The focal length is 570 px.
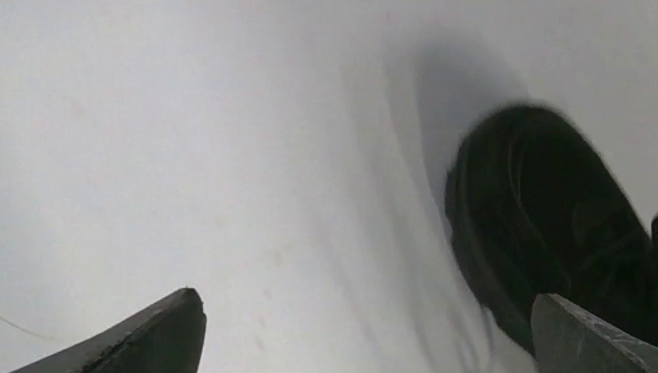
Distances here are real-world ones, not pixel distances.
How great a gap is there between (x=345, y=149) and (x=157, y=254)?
119 millimetres

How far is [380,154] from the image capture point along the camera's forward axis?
0.340 metres

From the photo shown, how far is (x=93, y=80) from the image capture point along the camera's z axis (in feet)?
1.028

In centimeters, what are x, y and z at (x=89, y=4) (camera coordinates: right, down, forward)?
(-12.5, -9.5, 31.9)

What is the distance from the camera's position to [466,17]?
1.197ft

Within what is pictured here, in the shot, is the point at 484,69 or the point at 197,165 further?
the point at 484,69

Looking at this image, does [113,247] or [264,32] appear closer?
[113,247]

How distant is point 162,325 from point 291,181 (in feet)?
0.682

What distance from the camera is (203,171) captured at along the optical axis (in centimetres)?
31.8

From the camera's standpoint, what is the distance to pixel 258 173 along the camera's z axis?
324mm

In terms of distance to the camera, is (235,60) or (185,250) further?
(235,60)

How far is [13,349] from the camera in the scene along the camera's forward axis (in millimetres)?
286

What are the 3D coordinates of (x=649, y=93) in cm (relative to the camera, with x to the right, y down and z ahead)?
(22.4, -6.5, 38.7)

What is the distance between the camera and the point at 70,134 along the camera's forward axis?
0.307 m

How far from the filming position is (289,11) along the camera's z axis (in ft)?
1.120

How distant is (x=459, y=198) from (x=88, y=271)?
0.203m

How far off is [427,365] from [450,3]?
0.736 ft

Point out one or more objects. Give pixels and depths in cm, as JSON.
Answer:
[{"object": "sneaker", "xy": [563, 230], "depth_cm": 28.4}]
